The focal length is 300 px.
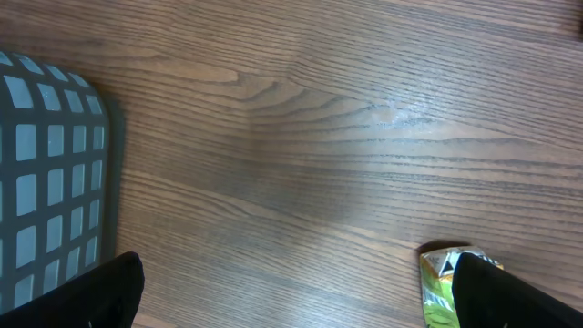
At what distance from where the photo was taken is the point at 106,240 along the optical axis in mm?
324

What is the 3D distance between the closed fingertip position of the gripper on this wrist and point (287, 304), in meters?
0.246

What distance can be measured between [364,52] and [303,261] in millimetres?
215

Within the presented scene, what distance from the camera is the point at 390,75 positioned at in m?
0.276

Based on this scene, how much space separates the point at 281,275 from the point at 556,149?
0.288 m

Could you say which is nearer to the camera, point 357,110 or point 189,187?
point 357,110

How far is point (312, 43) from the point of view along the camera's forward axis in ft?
0.919

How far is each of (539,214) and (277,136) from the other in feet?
0.854

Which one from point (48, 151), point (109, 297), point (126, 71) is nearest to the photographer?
point (109, 297)

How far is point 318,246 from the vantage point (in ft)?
0.992

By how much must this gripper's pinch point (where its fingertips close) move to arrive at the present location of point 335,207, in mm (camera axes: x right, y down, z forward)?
(44, 8, 200)

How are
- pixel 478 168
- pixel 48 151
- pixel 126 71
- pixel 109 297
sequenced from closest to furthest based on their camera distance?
pixel 109 297
pixel 48 151
pixel 478 168
pixel 126 71

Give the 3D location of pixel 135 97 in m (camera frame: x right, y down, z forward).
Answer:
(-0.163, -0.070, 0.304)

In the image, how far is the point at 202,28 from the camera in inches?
11.40

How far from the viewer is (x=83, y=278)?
74 mm

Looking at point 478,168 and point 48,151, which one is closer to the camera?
point 48,151

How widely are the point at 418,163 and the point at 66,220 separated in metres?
0.308

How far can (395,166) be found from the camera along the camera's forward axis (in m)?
0.285

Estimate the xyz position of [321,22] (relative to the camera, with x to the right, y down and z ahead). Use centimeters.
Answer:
(2.7, -13.4, 27.7)

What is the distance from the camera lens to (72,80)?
24.6 centimetres

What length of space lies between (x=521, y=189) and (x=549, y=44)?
5.19 inches

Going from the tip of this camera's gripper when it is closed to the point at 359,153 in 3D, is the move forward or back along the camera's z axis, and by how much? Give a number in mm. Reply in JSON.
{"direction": "forward", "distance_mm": 192}

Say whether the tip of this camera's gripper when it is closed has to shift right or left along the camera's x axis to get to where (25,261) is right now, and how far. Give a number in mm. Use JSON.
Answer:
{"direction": "left", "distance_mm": 181}

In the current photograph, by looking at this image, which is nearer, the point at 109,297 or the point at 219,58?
the point at 109,297

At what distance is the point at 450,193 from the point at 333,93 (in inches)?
5.81

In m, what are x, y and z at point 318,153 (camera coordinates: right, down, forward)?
(0.025, -0.011, 0.291)

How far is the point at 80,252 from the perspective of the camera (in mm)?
256
